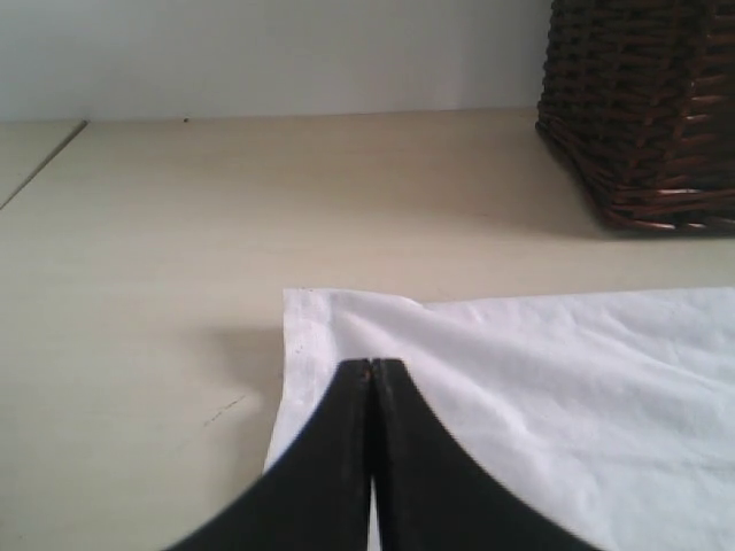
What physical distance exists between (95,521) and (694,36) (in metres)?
0.424

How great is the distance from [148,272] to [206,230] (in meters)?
0.065

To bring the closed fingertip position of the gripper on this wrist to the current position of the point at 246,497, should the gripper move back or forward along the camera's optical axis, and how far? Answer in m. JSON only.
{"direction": "back", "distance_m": 0.050}

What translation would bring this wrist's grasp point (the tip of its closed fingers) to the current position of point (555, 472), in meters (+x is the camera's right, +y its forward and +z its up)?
(0.088, 0.151, -0.074)

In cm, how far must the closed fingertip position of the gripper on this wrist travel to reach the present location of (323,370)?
21.4

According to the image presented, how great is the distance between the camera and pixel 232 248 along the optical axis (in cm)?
45.1

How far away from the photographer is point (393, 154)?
1.887 feet

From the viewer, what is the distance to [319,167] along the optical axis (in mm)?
559

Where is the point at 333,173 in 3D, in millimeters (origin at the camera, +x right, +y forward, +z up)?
(-31, 547, 74)

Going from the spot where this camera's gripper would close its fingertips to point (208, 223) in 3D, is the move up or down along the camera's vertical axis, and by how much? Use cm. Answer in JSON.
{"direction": "up", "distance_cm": 5.5}

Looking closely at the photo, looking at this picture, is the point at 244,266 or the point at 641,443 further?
the point at 244,266

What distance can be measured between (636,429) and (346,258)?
0.226 m

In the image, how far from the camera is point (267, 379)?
1.103 ft

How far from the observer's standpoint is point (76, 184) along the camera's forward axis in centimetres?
55.0

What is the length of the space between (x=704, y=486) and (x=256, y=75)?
1.826 ft

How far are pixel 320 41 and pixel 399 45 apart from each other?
84 mm

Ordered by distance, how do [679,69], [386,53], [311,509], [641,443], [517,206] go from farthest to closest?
[386,53]
[517,206]
[679,69]
[641,443]
[311,509]

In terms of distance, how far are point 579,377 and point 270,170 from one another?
35.6 centimetres

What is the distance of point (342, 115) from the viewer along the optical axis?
2.176 feet

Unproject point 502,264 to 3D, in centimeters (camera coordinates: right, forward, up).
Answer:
(10.1, 41.8, -1.1)

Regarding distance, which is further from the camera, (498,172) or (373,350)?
(498,172)

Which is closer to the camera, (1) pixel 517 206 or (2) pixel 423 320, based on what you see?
(2) pixel 423 320

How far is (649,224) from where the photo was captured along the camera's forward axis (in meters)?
0.430

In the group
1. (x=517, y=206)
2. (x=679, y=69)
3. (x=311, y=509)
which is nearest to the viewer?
(x=311, y=509)

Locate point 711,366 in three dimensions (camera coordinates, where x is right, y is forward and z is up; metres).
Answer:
(0.193, 0.319, -0.065)

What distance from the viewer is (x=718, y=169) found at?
399 millimetres

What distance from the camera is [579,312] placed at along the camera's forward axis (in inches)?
14.13
